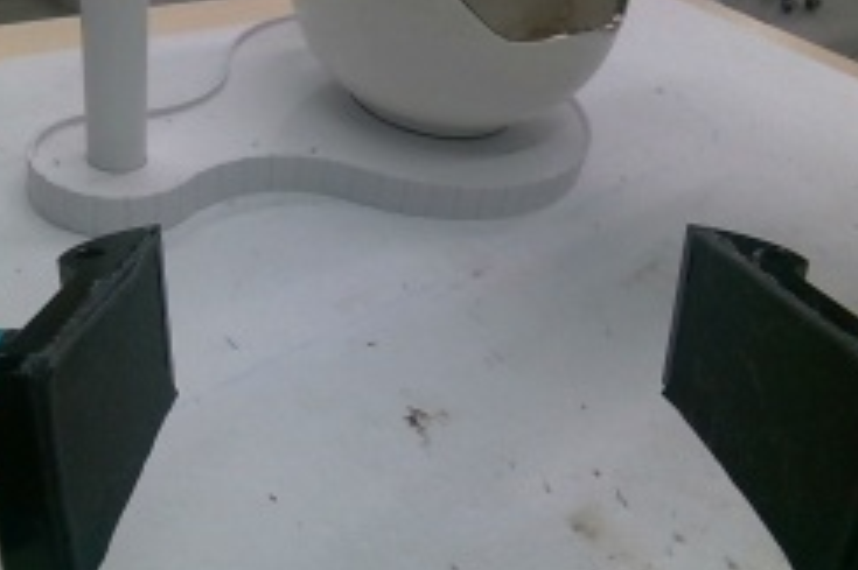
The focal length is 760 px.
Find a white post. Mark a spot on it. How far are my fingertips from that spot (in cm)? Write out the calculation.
Where the fingertips would meet: pixel (419, 320), depth ≈ 11.4 cm
White post: pixel (103, 57), depth ≈ 23.5 cm
Forward = object depth - fingertip depth = 23.5 - 11.4 = 12.1 cm
Right of the fingertips ≈ -8.7 cm
Down from the fingertips ≈ -7.3 cm
Straight-line distance = sqrt(forward^2 + right^2 + down^2) = sqrt(12.1^2 + (-8.7)^2 + (-7.3)^2) = 16.6 cm
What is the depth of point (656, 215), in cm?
32.5
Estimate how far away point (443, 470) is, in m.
0.20
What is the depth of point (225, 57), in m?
0.34
